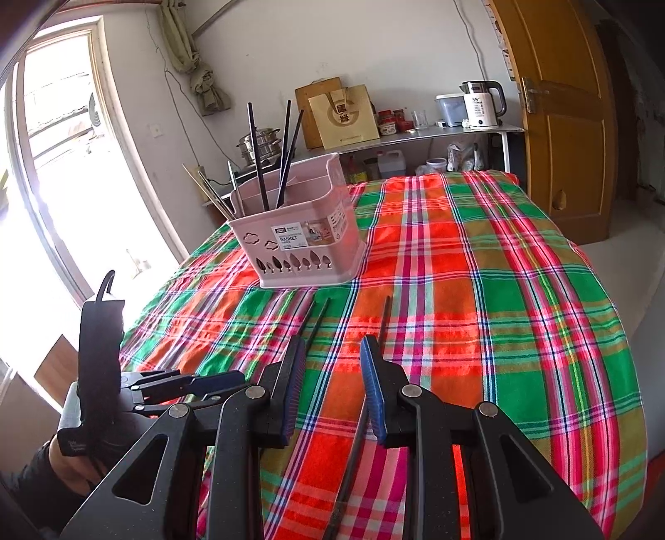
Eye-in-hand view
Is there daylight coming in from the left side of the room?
Yes, through the window
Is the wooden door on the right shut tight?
No, the wooden door is standing open.
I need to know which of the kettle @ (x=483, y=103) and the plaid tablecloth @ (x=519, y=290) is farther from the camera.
kettle
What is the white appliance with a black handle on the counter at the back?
Kettle
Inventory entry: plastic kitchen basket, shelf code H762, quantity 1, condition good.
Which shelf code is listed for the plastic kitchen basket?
The listed shelf code is H762.
